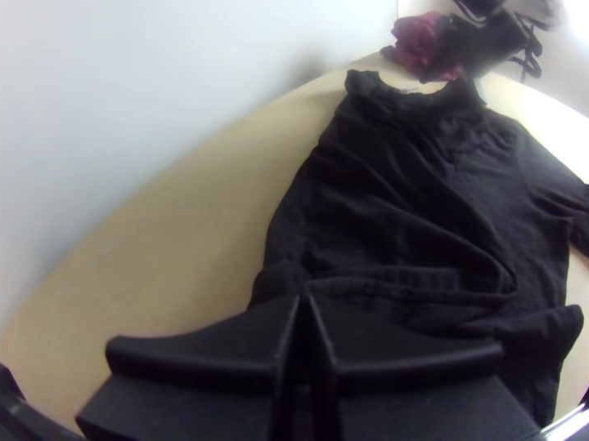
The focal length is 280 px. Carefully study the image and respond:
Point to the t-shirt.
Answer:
(420, 196)

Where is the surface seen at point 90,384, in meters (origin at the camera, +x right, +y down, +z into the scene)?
(-0.202, 0.159, 0.187)

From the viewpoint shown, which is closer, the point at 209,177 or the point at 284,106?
the point at 209,177

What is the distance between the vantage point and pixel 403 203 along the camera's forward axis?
26.6cm

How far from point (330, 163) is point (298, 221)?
0.08 meters

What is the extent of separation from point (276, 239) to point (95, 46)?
40.8cm

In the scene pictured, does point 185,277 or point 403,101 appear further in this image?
point 403,101

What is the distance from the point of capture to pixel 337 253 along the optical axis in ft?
0.80

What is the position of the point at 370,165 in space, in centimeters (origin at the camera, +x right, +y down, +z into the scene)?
(8.4, -6.2, 30.3)

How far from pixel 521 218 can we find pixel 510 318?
0.13 metres

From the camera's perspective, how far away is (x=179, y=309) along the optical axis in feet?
0.78

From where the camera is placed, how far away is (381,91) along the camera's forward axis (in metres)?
0.43

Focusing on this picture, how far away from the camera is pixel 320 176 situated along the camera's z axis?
0.30 meters

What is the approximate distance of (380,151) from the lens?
31.5cm

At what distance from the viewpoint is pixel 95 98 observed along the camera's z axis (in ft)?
1.10

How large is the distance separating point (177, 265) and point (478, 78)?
0.44 meters

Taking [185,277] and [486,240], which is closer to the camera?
[486,240]

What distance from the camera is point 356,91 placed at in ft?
1.36
